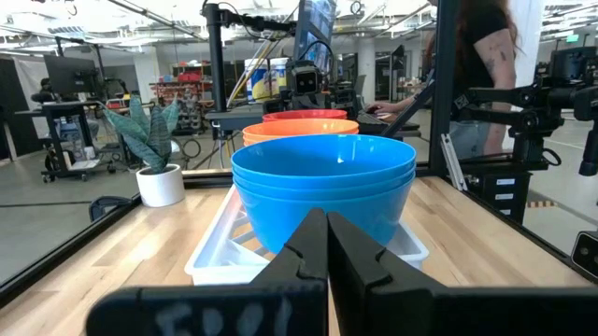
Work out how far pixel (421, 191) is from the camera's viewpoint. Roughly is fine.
72 cm.
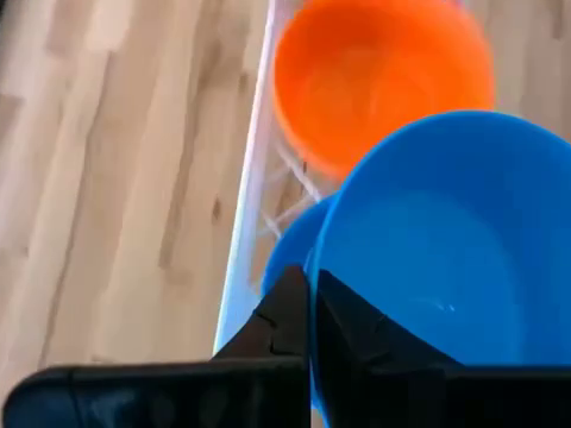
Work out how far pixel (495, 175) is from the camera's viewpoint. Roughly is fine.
14 cm.
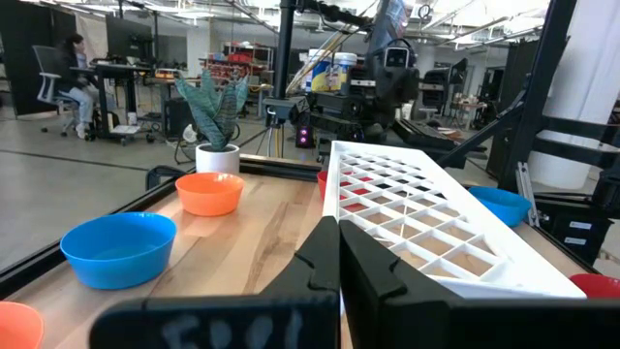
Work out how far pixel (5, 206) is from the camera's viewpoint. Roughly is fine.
184 cm.
